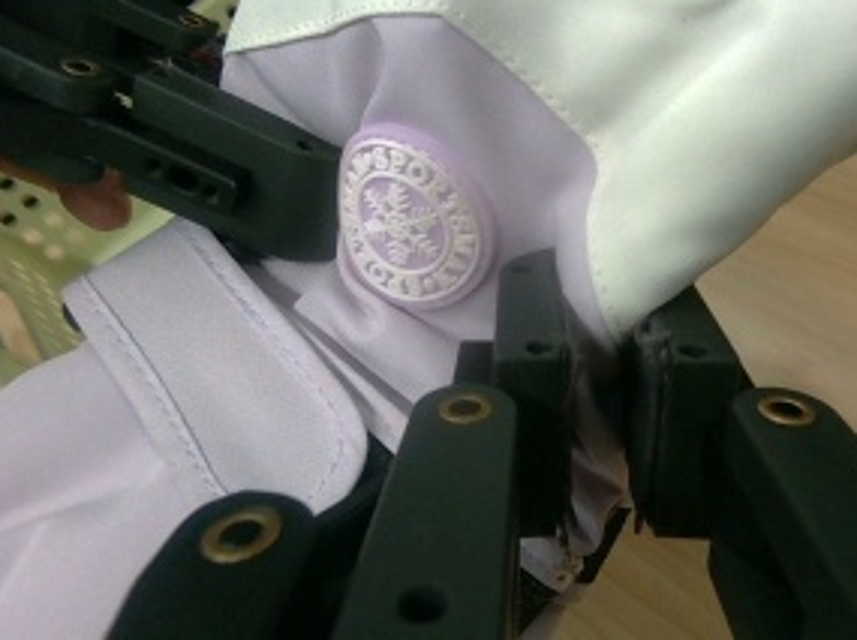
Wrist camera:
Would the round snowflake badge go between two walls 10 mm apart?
No.
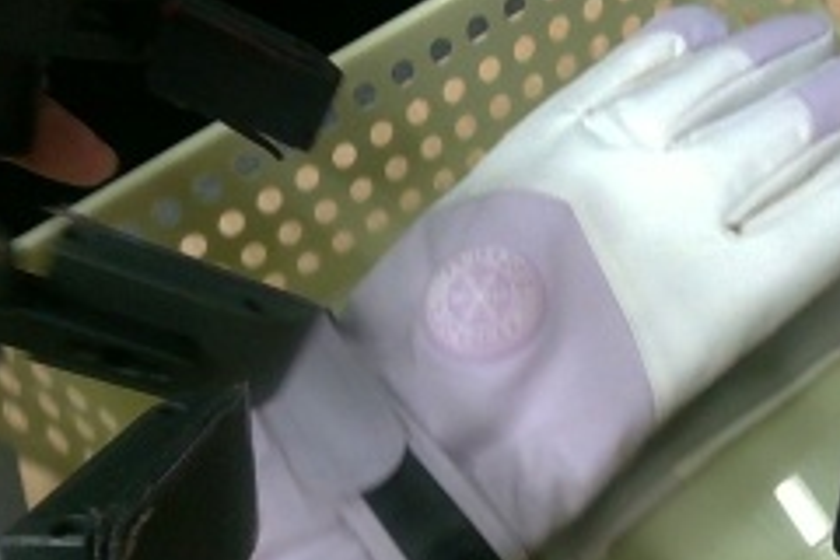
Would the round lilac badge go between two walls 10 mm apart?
No.
